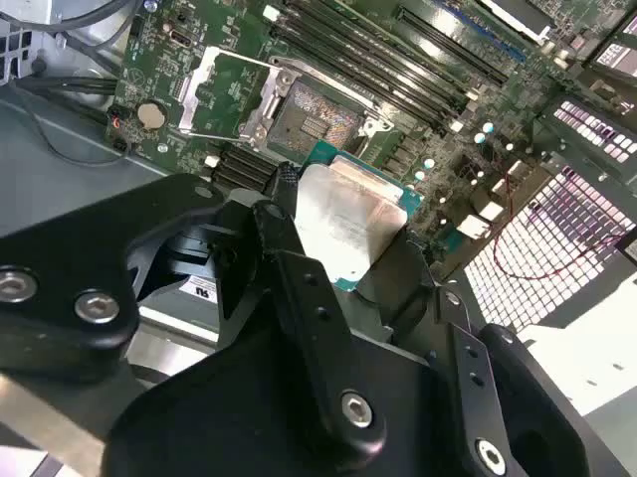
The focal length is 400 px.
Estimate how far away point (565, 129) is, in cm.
27.1
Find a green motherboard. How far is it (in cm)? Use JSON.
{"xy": [430, 89], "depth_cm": 28.3}
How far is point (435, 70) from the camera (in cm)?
27.4
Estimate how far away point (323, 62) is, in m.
0.275
